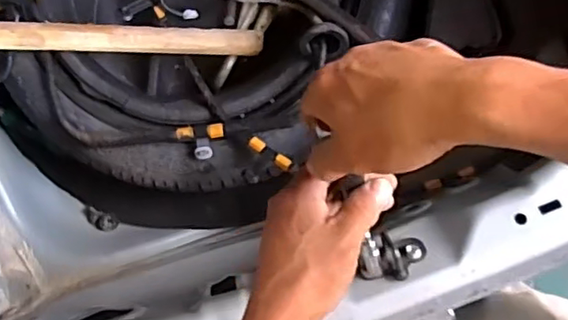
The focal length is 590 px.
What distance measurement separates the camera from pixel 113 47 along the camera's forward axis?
0.69 m

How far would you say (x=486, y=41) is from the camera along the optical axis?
73.5 centimetres

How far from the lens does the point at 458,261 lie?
0.55 m

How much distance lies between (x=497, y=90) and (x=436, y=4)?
460mm

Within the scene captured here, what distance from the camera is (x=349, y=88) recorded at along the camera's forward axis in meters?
0.35

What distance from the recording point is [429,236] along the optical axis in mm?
569

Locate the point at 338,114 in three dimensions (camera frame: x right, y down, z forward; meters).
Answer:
(0.029, -0.028, 0.355)

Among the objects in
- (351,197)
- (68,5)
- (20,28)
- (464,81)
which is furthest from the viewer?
(68,5)

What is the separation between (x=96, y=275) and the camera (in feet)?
2.49

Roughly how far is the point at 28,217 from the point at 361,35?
1.611ft

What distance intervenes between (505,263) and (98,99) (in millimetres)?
470

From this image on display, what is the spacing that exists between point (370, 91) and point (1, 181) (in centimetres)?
59.1

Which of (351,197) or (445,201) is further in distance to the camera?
(445,201)

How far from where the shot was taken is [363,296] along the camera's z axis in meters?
0.55

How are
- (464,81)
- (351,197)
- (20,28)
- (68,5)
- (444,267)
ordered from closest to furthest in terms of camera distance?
(464,81) < (351,197) < (444,267) < (20,28) < (68,5)

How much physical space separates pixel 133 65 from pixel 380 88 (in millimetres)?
515

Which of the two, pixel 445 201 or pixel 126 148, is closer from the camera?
pixel 445 201

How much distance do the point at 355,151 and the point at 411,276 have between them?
0.774ft

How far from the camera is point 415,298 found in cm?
55.3

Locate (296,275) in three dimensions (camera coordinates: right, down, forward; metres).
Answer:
(0.005, 0.073, 0.397)

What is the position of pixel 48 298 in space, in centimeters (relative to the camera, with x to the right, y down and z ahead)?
(-30.7, 18.1, 74.1)

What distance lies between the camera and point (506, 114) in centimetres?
29.7
